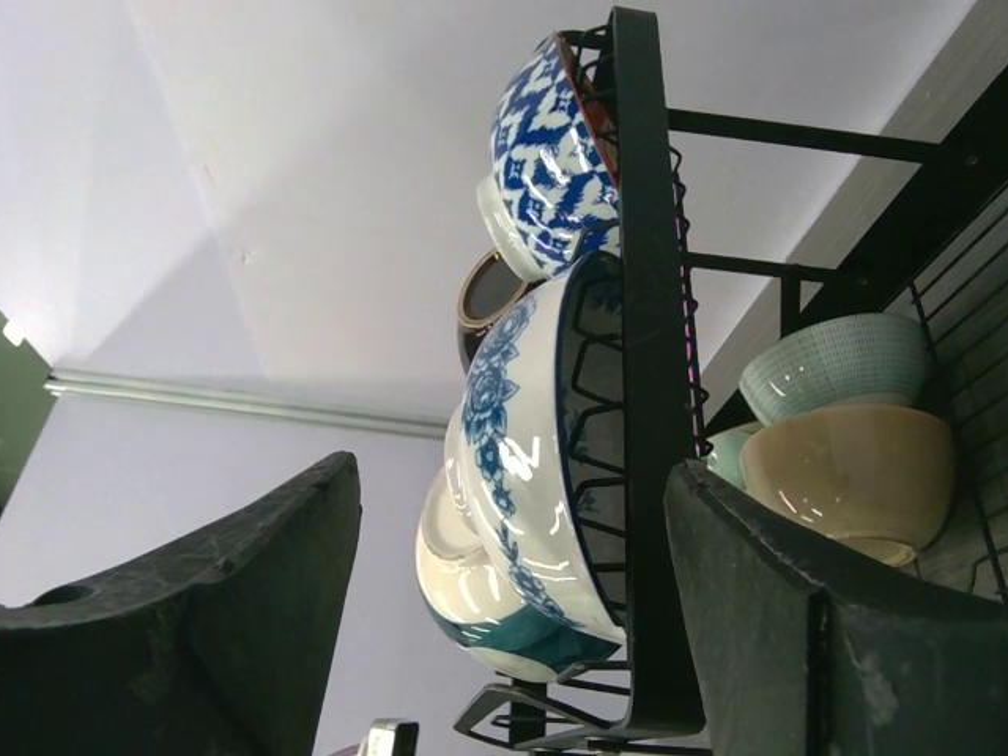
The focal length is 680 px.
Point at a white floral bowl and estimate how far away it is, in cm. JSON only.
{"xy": [545, 526], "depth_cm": 16.0}
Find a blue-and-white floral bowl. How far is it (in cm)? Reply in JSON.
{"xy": [555, 185], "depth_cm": 23.1}
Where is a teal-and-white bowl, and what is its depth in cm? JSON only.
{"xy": [851, 361], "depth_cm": 38.1}
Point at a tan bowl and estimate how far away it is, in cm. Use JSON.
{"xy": [846, 465], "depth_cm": 35.2}
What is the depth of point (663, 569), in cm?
15.5
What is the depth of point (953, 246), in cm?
38.3
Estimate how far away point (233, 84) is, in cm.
57.0
